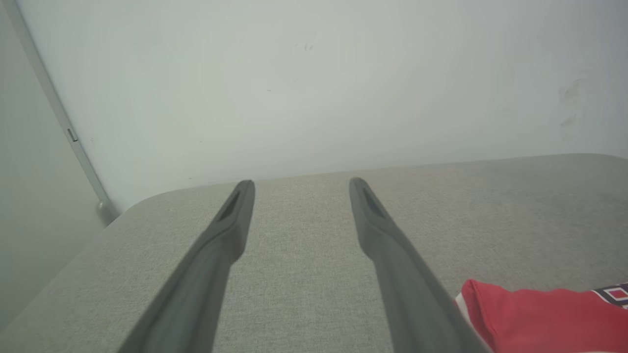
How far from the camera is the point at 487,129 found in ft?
2.217

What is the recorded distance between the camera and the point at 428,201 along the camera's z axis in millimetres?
372

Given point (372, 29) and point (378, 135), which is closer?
point (372, 29)

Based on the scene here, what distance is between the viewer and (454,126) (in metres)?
0.667

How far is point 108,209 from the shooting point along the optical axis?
0.729 m

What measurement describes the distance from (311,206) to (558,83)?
77.4 cm

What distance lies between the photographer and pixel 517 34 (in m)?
0.570

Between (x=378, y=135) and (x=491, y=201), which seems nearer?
(x=491, y=201)

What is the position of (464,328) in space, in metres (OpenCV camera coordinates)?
(0.032, 0.035, 0.050)

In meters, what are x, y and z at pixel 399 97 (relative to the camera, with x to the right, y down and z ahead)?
(0.222, -0.185, 0.626)

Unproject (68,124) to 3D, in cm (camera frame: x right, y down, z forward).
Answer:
(-65.9, -11.8, 61.2)

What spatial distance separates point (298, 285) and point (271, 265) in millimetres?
43

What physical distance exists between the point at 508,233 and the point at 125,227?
573mm

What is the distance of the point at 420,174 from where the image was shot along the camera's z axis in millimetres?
466

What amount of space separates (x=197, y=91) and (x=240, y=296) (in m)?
0.529

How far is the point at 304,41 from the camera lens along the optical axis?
56.3 cm

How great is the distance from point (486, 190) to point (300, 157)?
0.445 metres

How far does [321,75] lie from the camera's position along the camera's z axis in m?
0.595

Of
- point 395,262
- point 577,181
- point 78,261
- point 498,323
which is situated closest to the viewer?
point 395,262

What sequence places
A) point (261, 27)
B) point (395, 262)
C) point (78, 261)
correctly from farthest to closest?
point (261, 27), point (78, 261), point (395, 262)

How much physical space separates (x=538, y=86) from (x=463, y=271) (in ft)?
2.212

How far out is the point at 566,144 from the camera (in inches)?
27.82
